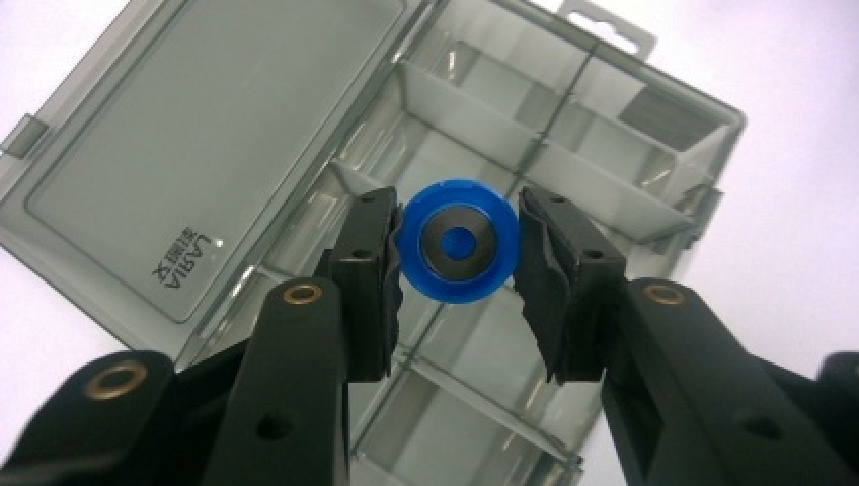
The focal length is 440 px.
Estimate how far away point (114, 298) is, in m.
0.190
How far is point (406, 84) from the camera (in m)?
0.187
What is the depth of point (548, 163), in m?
0.181
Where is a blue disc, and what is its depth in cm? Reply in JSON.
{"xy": [456, 239], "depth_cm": 9.6}
